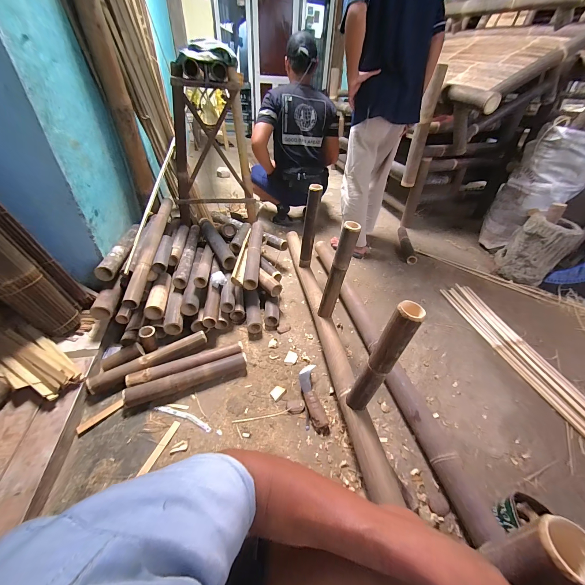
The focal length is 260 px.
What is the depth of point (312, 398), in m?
0.88
